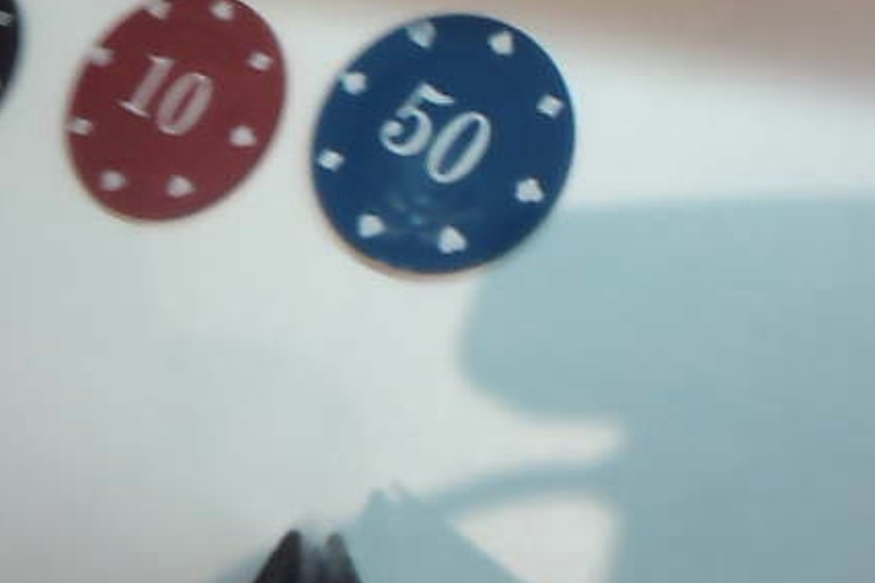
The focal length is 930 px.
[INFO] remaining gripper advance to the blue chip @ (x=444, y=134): 5 cm
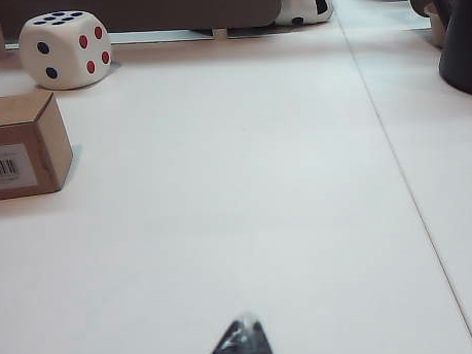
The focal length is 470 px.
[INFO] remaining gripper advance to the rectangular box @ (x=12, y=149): 25 cm
